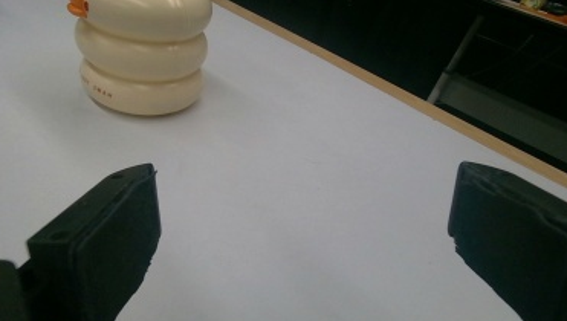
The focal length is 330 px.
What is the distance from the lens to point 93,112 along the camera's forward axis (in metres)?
0.266

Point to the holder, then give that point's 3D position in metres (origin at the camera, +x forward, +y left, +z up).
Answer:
(141, 45), at (0.237, 0.103, 0.084)

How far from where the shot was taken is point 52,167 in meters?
0.212

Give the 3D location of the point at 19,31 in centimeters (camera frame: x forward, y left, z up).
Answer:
(33.5, 27.7, 13.5)

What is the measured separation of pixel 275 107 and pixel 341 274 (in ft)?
0.635

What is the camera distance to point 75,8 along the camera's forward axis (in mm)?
222

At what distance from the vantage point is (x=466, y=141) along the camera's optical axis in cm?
40.1

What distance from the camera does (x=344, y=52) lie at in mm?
1825

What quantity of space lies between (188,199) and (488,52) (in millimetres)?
1735

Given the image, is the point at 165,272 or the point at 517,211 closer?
the point at 517,211

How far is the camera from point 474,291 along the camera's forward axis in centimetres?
22.4

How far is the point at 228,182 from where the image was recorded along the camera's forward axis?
0.798 ft

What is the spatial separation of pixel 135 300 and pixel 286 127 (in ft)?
0.666

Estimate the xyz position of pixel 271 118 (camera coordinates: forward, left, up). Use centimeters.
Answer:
(32.7, 1.2, 4.2)

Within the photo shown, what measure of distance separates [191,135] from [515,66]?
1725 mm

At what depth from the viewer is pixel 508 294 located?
0.077m

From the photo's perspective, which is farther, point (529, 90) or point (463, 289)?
point (529, 90)

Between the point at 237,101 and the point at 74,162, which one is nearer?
the point at 74,162
